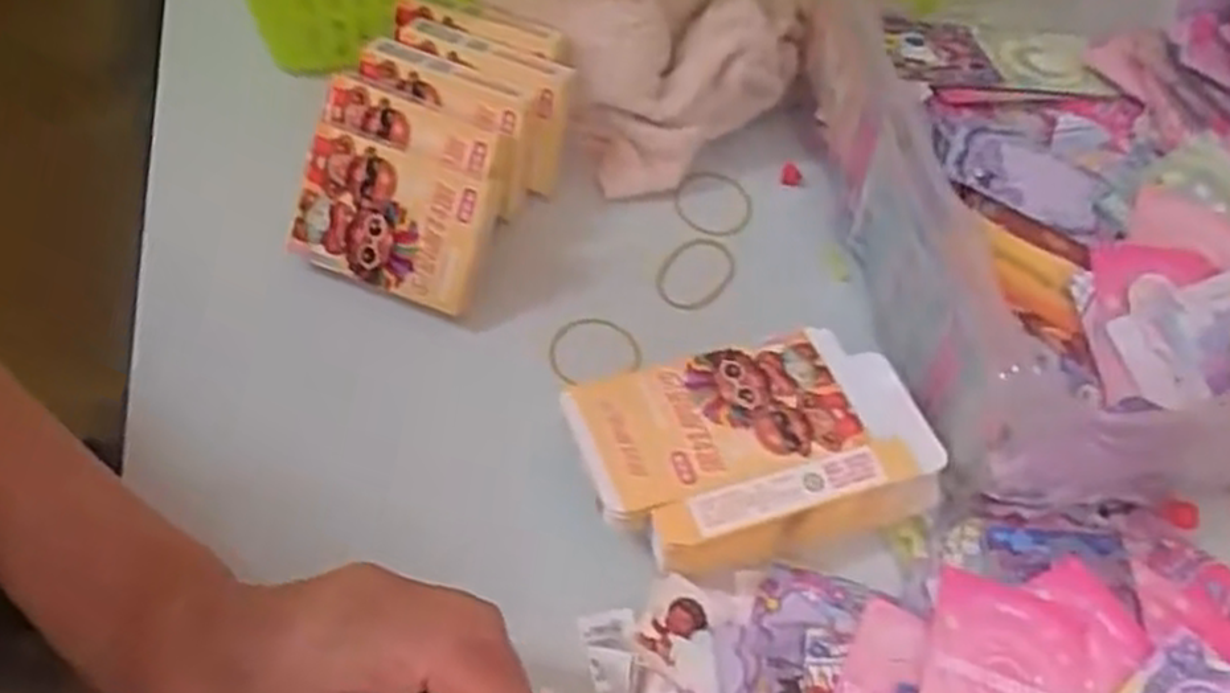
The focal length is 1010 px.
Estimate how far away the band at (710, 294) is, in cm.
51.5
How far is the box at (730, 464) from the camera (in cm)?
43.5
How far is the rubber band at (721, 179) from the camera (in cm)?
54.6
